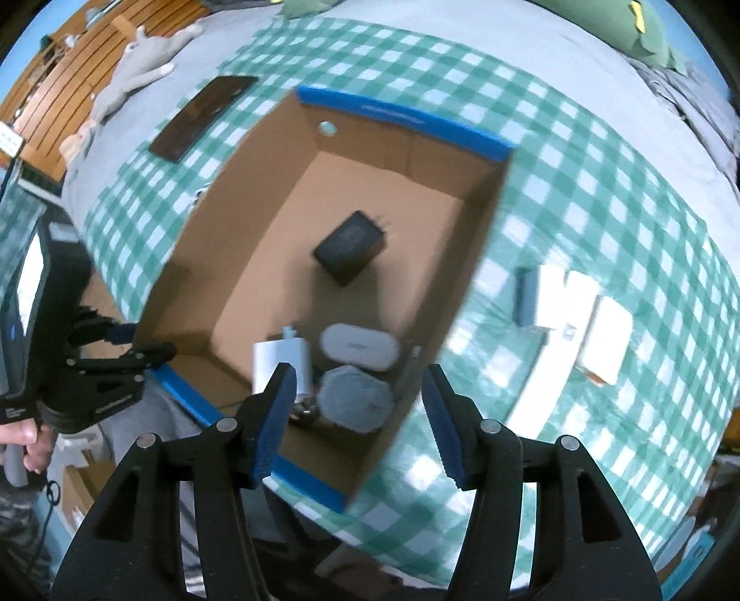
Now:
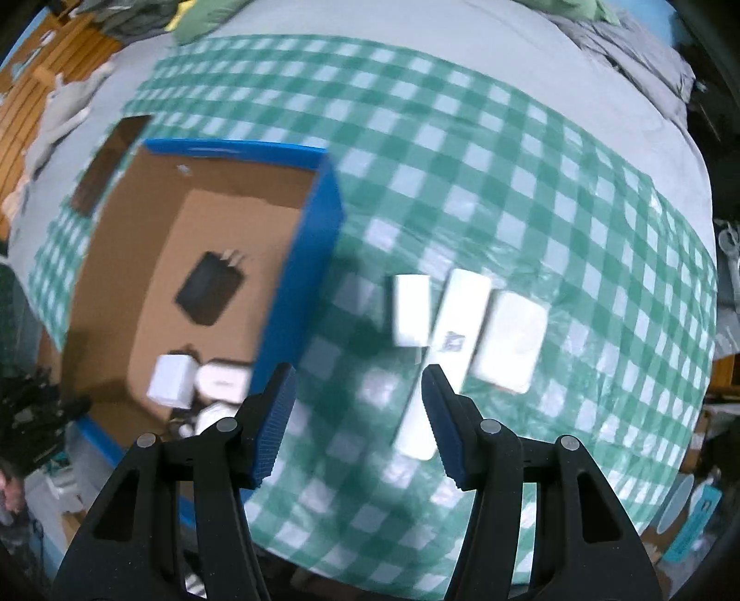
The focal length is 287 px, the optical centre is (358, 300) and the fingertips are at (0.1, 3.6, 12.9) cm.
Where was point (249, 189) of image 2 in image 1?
[401, 162]
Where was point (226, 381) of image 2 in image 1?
[363, 344]
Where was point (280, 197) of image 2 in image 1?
[430, 177]
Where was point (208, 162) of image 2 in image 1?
[370, 126]
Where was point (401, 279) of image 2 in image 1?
[542, 270]
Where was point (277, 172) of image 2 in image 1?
[449, 152]
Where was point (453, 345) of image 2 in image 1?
[568, 335]
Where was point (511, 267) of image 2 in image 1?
[608, 278]
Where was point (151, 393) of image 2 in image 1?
[261, 349]
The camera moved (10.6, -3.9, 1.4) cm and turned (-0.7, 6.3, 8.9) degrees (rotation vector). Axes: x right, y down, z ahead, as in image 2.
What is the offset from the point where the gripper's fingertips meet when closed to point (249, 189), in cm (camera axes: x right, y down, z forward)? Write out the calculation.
Same point in image 1: (401, 162)
Lens distortion: too large to triangulate
Estimated depth ≈ 27.7 cm
Right of the camera ≈ -11.7 cm
Down from the camera ≈ -11.9 cm
Offset = (right, down, depth) − fingertips = (-11.7, -11.9, 27.7) − (0.1, 3.6, 12.9) = (-11.8, -15.5, 14.8) cm
Is that point where the fingertips would close? no
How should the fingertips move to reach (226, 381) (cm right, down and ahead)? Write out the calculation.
Same point in image 1: (363, 344)
Lens distortion: too large to triangulate
Estimated depth ≈ 24.0 cm
Right of the camera ≈ -12.3 cm
Down from the camera ≈ 7.6 cm
Offset = (right, down, depth) − fingertips = (-12.3, 7.6, 24.0) − (0.1, 3.6, 12.9) = (-12.4, 4.0, 11.1) cm
Is that point where the fingertips would close? no
